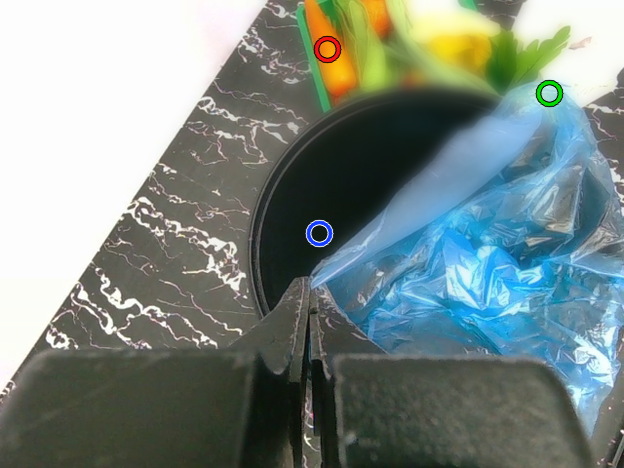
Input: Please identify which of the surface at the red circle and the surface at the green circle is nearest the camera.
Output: surface at the green circle
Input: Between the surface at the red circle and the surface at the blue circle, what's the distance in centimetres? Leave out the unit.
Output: 30.8
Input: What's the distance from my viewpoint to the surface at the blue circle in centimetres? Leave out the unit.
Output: 38.9
